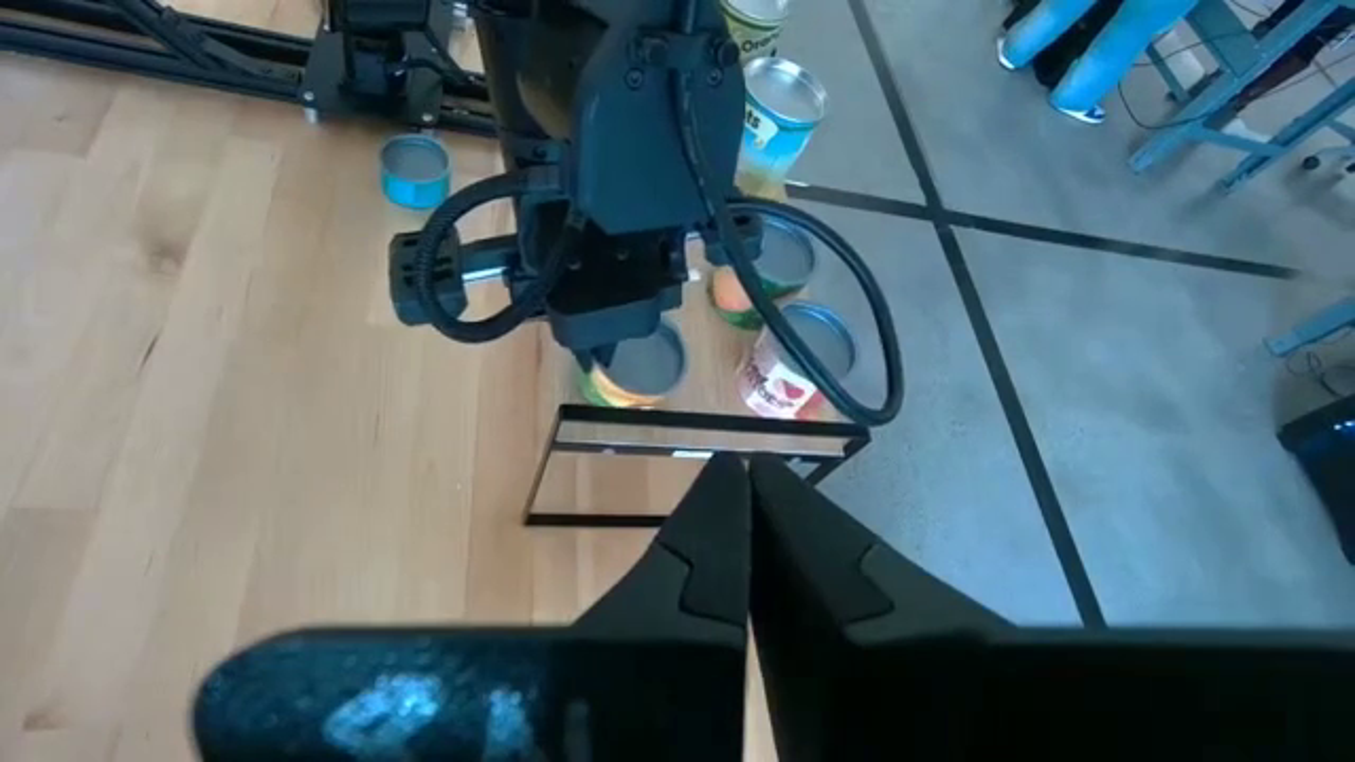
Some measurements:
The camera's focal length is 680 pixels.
### What gripper opening do I need for the blue can at pixel (x=416, y=161)?
0.060 m.

### Which is closest to the camera between the green can at pixel (x=788, y=261) and the blue can at pixel (x=416, y=161)?
The green can.

### If I drew a straight line from the green can at pixel (x=788, y=261) to the blue can at pixel (x=416, y=161), how long would it be?
0.381 m.

